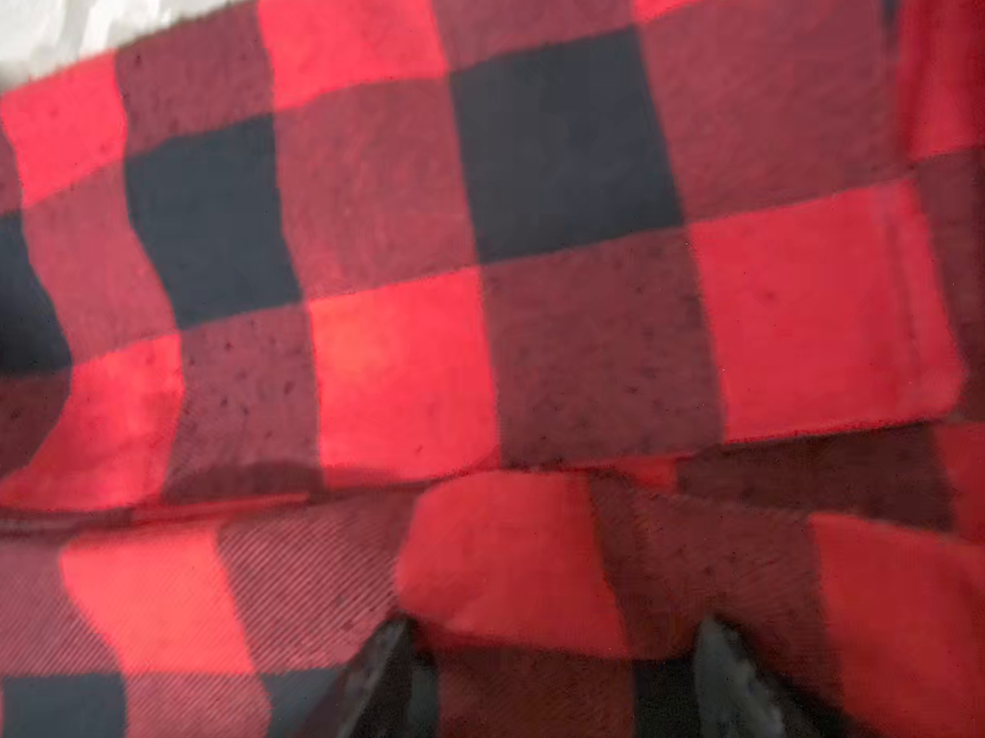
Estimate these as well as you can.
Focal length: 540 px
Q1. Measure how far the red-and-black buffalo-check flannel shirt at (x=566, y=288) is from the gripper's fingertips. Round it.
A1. 6cm.

